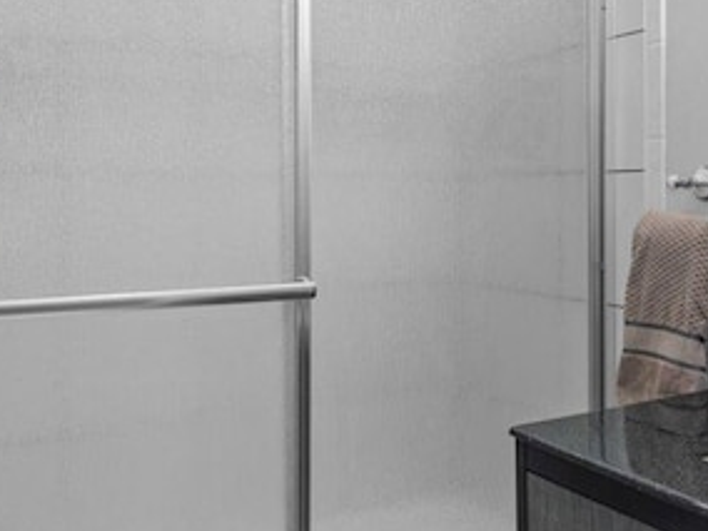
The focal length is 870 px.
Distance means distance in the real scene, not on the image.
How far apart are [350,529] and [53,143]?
845mm

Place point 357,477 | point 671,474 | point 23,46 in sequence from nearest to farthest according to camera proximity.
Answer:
point 671,474
point 23,46
point 357,477

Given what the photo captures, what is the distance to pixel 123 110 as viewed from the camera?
1.41 m

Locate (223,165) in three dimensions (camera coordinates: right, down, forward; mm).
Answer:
(-213, -169, 1485)

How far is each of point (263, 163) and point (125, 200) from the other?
0.23 metres

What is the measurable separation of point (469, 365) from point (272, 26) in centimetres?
75

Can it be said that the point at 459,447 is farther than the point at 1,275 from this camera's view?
Yes

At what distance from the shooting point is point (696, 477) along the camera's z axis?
38.7 inches

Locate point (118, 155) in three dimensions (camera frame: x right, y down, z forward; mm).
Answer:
(-362, -175, 1416)

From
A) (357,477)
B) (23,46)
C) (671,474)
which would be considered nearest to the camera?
(671,474)

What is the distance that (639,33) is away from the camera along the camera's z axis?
5.56 feet

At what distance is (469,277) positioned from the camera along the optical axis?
1.71m

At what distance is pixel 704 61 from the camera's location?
154 cm

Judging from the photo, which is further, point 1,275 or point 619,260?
point 619,260

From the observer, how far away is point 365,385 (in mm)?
1633

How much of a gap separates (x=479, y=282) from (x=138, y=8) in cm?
80

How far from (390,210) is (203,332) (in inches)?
15.7

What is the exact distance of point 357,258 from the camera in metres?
1.60

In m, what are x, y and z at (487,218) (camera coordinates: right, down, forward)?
(0.27, -0.10, 1.72)

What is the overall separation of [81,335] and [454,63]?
824mm

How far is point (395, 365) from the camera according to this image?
5.43 ft

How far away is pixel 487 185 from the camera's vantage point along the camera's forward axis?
1.71 m

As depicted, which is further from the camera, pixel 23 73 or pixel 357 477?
pixel 357 477
